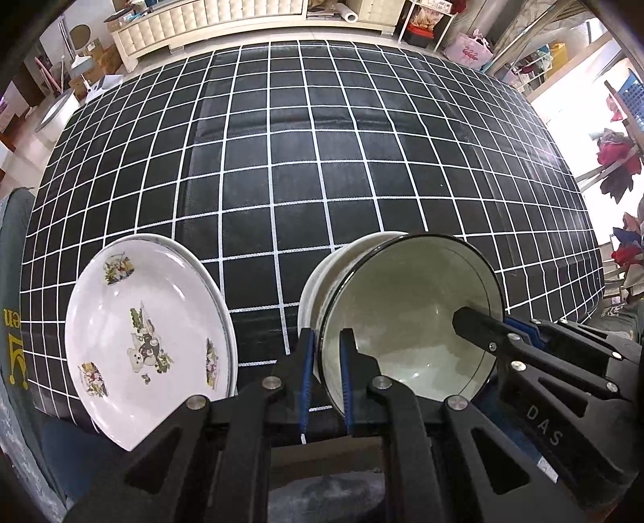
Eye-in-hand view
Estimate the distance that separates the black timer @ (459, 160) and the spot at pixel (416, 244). Not in view.
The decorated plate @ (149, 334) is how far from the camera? About 0.162 meters.
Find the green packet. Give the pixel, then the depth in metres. Not found.
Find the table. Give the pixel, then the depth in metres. (322, 141), 0.245 meters
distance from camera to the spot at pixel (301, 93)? About 0.261 meters.
